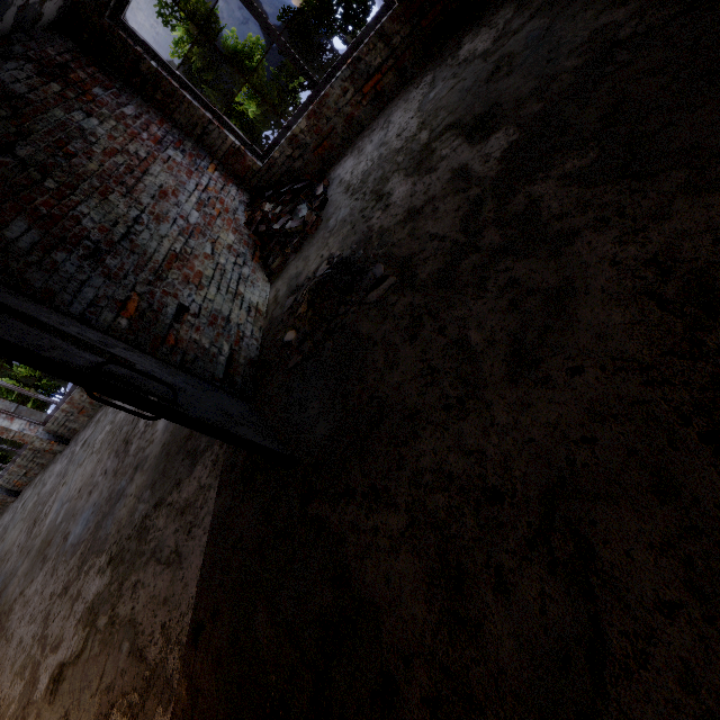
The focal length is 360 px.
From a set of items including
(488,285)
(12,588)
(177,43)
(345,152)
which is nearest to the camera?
(488,285)

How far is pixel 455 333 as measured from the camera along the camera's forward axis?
2.03m

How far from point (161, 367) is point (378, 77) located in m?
4.62

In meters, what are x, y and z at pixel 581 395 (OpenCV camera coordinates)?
(0.87, 0.14, 1.41)

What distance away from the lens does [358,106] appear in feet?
16.2

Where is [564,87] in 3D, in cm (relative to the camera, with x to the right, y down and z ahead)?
(138, -185, 244)

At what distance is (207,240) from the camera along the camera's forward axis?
4172 mm

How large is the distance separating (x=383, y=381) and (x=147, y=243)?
9.12ft

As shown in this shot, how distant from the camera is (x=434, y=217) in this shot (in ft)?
9.05

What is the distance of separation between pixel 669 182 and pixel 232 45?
74.9 ft

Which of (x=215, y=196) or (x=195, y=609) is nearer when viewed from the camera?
(x=195, y=609)

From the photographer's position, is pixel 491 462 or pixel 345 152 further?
pixel 345 152

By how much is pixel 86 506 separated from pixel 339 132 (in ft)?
22.5

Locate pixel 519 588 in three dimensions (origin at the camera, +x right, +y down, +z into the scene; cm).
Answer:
(55, 79, 124)

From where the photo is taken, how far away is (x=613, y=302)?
1.50m

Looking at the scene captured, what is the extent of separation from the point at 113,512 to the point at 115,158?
4.17 metres

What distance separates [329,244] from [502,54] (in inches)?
92.7

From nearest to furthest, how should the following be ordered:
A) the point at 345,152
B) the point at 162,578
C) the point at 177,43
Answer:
1. the point at 162,578
2. the point at 345,152
3. the point at 177,43

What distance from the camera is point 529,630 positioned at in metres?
1.17

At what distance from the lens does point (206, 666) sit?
82.8 inches

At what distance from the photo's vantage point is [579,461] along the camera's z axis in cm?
130

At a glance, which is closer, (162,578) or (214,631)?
(214,631)

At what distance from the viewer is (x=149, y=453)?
4750 millimetres
